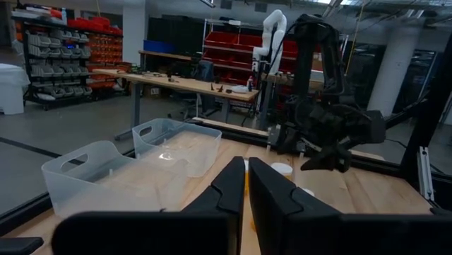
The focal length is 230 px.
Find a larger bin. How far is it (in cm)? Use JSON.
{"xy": [176, 140], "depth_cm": 72.1}
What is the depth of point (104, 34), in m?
4.096
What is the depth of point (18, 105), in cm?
299.5
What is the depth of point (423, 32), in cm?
443.7
